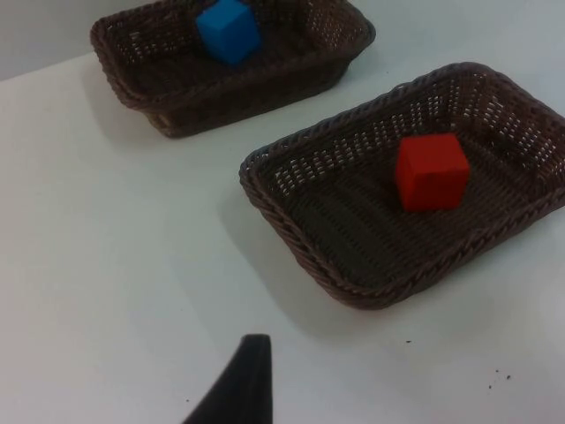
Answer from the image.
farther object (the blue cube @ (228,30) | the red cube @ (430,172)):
blue cube
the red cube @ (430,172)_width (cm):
7
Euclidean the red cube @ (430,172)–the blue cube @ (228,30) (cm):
31
